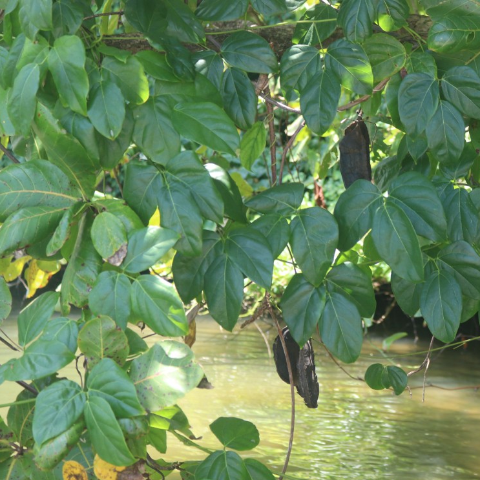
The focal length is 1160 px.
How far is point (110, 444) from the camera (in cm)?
136.6
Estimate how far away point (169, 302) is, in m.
1.433
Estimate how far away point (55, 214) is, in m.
1.489
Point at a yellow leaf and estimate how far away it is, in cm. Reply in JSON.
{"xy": [119, 473], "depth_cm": 156.6}
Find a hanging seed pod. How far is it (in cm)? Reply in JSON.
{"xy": [298, 367], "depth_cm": 196.6}
